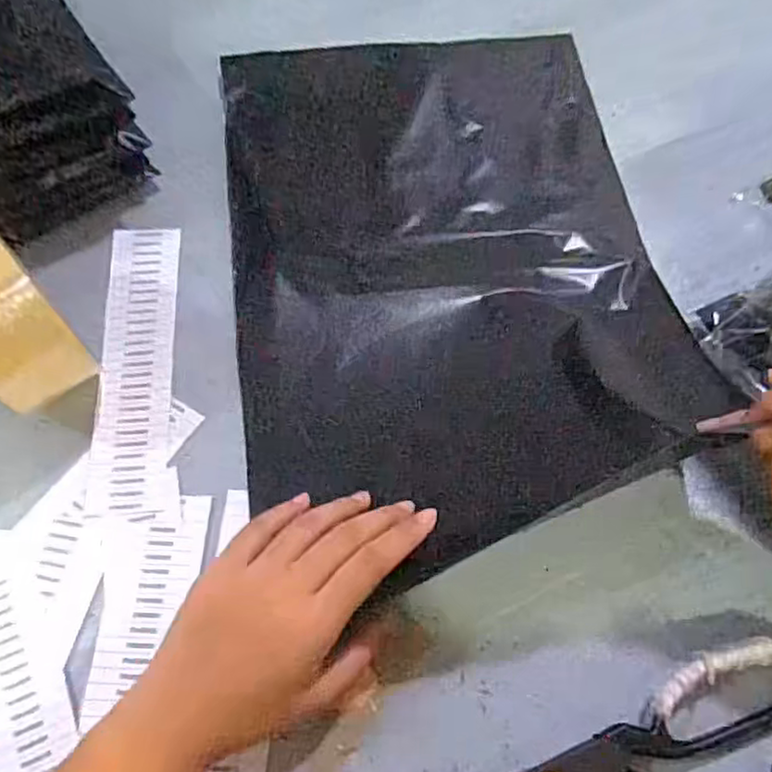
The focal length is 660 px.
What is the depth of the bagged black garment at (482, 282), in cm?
43.6
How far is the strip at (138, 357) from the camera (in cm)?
41.4
